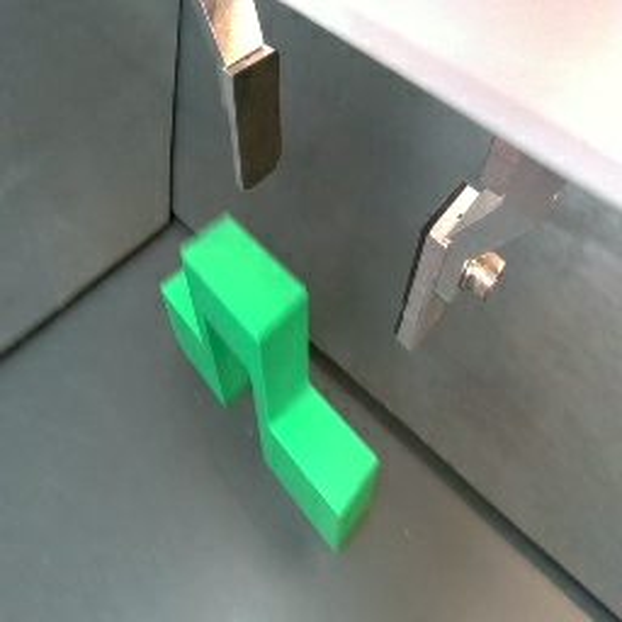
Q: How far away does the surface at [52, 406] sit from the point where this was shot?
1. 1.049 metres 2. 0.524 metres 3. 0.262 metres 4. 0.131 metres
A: 3
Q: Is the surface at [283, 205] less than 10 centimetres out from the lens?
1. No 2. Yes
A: 1
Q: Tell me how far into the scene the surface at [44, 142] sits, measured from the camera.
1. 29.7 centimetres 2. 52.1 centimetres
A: 1
